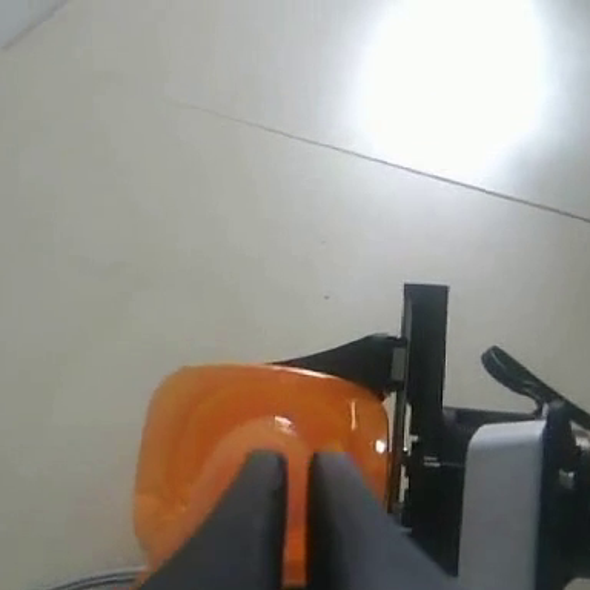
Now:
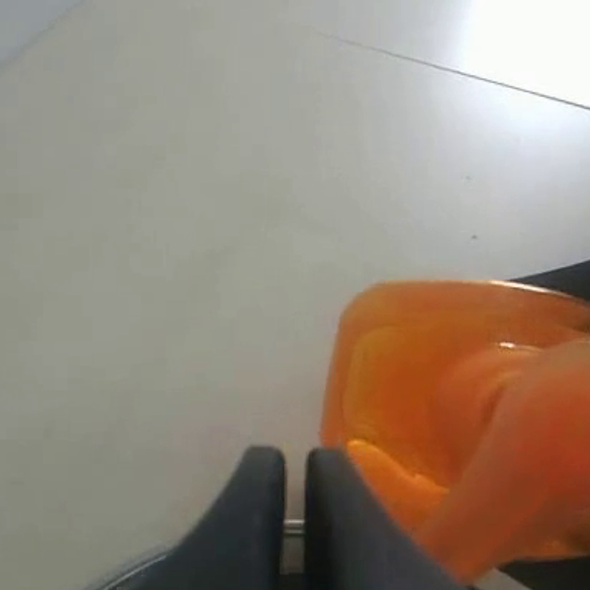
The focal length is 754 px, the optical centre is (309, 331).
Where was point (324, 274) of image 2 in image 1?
[200, 339]
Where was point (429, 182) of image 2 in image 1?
[298, 250]
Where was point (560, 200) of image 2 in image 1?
[412, 264]
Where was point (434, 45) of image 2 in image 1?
[307, 121]
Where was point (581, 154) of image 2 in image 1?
[433, 221]
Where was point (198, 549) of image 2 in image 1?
on the gripper
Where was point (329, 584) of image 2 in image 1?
on the gripper
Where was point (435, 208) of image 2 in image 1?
[302, 274]
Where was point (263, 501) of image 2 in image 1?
on the gripper
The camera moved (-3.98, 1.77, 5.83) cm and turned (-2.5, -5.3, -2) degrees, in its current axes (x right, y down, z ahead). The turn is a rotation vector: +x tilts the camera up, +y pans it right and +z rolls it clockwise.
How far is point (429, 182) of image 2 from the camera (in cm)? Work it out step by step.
In image 1: (298, 250)
Lens distortion: small
With the camera's turn undone = (298, 250) rotated by (2.5, 5.3, 2) degrees = (371, 217)
Disparity in x = 371 - 429 = -58 px
Pixels from centre = 371 - 309 = 62 px
Depth = (focal length × move right - pixels from centre × move ahead) / disparity = (754 × (-3.98) - 62 × 5.83) / (-58) = (-3000.92 - 361.46) / (-58) = -3362.38 / (-58) = 58.0 cm
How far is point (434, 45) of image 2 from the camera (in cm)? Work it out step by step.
In image 1: (307, 121)
Lens distortion: small
With the camera's turn undone = (307, 121) rotated by (2.5, 5.3, 2) degrees = (385, 85)
Disparity in x = 385 - 434 = -49 px
Pixels from centre = 385 - 309 = 76 px
Depth = (focal length × move right - pixels from centre × move ahead) / disparity = (754 × (-3.98) - 76 × 5.83) / (-49) = (-3000.92 - 443.08) / (-49) = -3444 / (-49) = 70.3 cm
